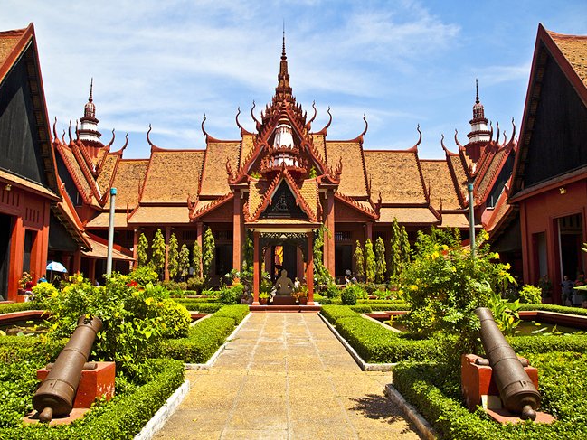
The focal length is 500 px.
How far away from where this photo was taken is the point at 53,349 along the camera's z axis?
5.14 m

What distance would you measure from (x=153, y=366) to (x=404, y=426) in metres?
2.82

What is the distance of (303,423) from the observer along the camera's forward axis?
4938 millimetres

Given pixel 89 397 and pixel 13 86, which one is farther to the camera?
pixel 13 86

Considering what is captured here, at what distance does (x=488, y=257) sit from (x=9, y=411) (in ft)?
16.0

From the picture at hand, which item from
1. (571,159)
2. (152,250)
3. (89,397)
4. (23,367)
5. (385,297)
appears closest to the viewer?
(89,397)

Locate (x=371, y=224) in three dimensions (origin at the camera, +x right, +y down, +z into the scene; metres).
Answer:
(4.04, 0.24, 26.38)

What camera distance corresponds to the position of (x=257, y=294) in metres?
18.6

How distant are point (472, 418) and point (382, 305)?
13167 millimetres

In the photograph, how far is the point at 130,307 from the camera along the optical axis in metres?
5.40

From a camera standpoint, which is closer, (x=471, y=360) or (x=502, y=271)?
(x=471, y=360)

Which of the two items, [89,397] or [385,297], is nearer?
[89,397]

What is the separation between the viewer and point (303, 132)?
26.2m

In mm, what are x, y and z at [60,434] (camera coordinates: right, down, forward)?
(-1655, 1520, 3534)

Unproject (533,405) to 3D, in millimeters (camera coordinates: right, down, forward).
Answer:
(1991, 1541, 4245)

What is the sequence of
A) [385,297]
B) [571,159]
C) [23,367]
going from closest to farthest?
[23,367] → [571,159] → [385,297]

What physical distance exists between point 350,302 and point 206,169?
14.9 m

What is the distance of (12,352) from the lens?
6430 millimetres

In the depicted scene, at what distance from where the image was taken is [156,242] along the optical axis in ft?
85.8

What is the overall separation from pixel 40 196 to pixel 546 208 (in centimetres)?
1808

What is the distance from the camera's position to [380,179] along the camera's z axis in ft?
102

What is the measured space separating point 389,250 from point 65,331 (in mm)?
24029

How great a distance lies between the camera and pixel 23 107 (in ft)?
57.1
